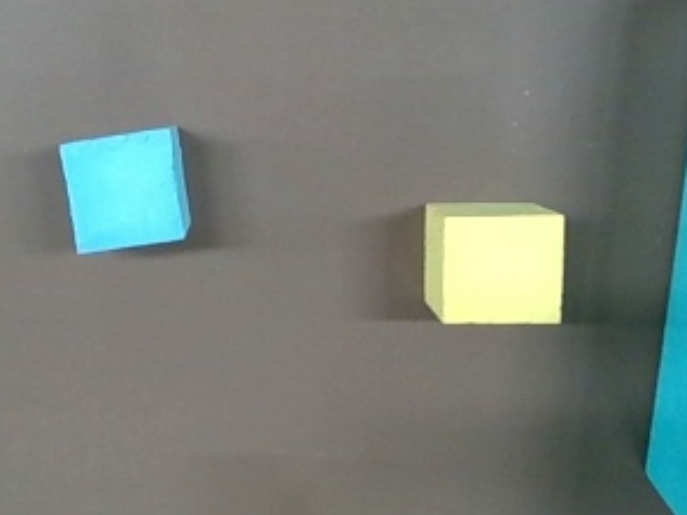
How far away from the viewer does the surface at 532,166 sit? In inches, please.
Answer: 21.9 in
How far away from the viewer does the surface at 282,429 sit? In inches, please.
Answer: 22.4 in
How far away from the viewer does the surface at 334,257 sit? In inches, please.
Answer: 21.8 in
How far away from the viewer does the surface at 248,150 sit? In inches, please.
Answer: 21.2 in
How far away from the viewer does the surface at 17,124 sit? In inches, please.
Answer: 20.6 in
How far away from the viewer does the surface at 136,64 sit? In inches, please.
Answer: 20.6 in
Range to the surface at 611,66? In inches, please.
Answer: 21.6 in
